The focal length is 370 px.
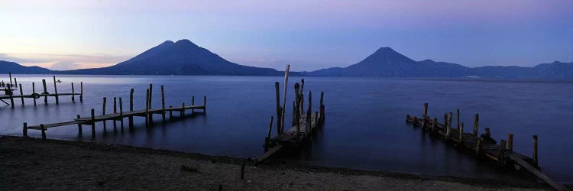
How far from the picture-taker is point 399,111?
1698 inches

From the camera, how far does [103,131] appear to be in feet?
82.4

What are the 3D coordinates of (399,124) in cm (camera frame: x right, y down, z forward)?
(963, 251, 3139)

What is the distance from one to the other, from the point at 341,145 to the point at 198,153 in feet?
27.8

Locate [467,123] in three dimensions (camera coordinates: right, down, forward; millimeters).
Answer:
(16531, 2551, 33594)

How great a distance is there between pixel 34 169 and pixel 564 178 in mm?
20362

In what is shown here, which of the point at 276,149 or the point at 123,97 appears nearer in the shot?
the point at 276,149

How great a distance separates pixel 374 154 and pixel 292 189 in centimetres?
954

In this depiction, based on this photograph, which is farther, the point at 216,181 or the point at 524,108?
the point at 524,108

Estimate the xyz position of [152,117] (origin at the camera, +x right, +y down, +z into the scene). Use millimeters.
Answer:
(-11776, 1912, 32250)

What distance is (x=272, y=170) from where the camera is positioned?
45.7 ft

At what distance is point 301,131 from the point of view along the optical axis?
22.0 meters

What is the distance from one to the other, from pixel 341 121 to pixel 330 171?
62.6ft

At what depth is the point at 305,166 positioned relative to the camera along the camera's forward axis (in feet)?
50.9

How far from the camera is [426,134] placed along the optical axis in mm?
25844

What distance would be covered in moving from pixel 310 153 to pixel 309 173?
6161 mm

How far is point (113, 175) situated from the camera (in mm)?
11734

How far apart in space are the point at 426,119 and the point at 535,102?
40.7 m

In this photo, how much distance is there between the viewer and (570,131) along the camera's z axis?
28891 millimetres

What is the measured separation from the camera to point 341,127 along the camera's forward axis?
29547 millimetres

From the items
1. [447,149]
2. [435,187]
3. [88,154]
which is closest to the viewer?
[435,187]

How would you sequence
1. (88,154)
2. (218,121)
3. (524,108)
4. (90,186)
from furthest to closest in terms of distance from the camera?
1. (524,108)
2. (218,121)
3. (88,154)
4. (90,186)

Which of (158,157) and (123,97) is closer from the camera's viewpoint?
(158,157)
